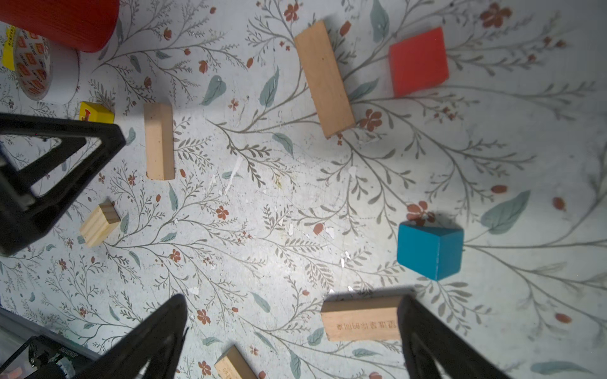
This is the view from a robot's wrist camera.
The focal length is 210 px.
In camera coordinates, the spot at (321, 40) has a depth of 0.158m.
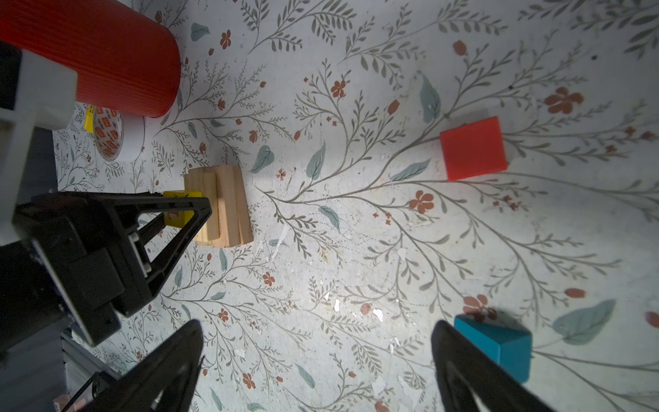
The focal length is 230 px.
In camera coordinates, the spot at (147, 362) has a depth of 0.066m.
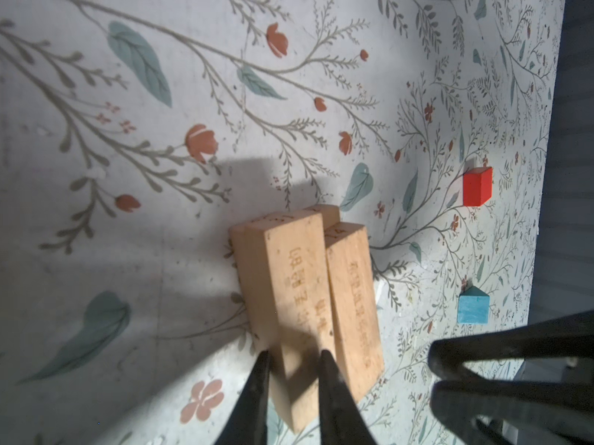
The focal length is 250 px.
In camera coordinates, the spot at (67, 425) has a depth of 0.074m.
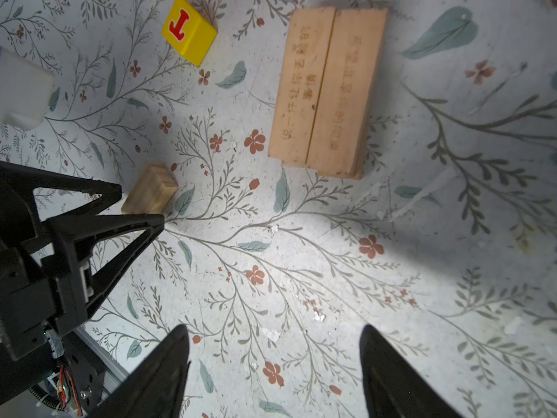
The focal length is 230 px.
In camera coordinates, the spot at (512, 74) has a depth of 0.115m.
